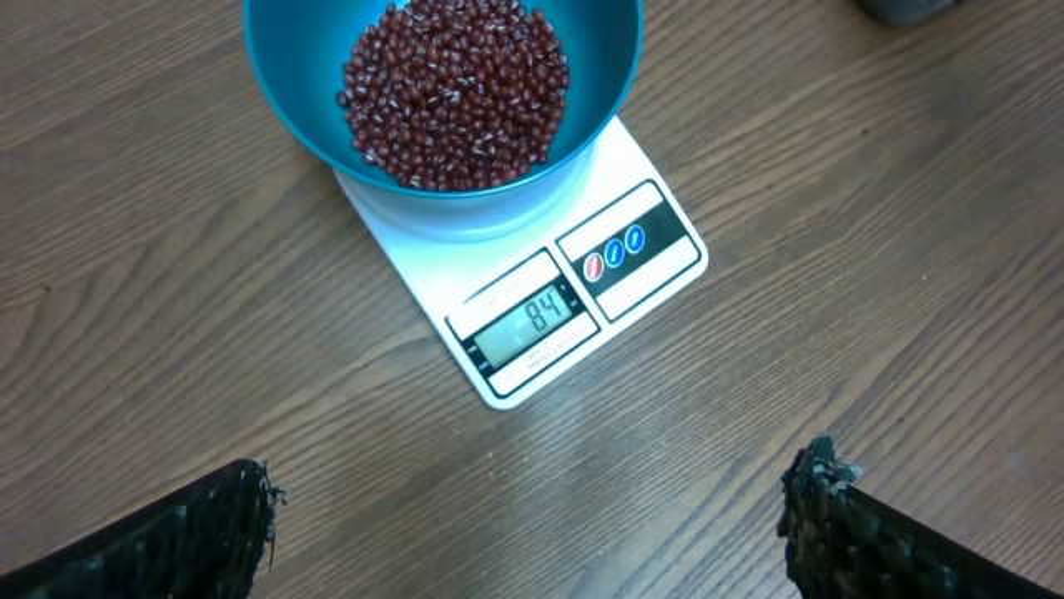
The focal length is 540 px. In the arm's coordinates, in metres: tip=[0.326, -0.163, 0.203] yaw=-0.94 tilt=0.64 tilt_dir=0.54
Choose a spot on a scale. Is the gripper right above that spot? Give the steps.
Scale: pixel (659, 180)
Where the gripper would land: (505, 429)
Offset right in the image: about 0.084 m
Offset up in the image: about 0.139 m
Image right, in the arm's axes = (cos(yaw), sin(yaw)) = (cos(-0.94), sin(-0.94)) = (0.590, -0.808)
Image up, in the arm's axes = (-sin(yaw), cos(yaw)) = (0.808, 0.590)
Move = offset right * image right + offset up * image up = 0.084 * (0.590, -0.808) + 0.139 * (0.808, 0.590) = (0.162, 0.014) m
Goal = tip + move = (0.326, -0.163) + (0.162, 0.014) = (0.488, -0.149) m
Length of the move = sqrt(0.162^2 + 0.014^2) = 0.163 m
Lined up (within 0.02 m)? 0.163 >= 0.02, so no
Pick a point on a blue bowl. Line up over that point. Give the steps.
Blue bowl: pixel (286, 75)
Where the gripper would land: (505, 429)
Offset right in the image: about -0.100 m
Offset up in the image: about 0.155 m
Image right, in the arm's axes = (cos(yaw), sin(yaw)) = (cos(-0.94), sin(-0.94)) = (0.590, -0.808)
Image up, in the arm's axes = (-sin(yaw), cos(yaw)) = (0.808, 0.590)
Move = offset right * image right + offset up * image up = -0.100 * (0.590, -0.808) + 0.155 * (0.808, 0.590) = (0.066, 0.172) m
Goal = tip + move = (0.326, -0.163) + (0.066, 0.172) = (0.392, 0.009) m
Length of the move = sqrt(0.066^2 + 0.172^2) = 0.184 m
Lined up to begin with (within 0.02 m)? 0.184 >= 0.02, so no
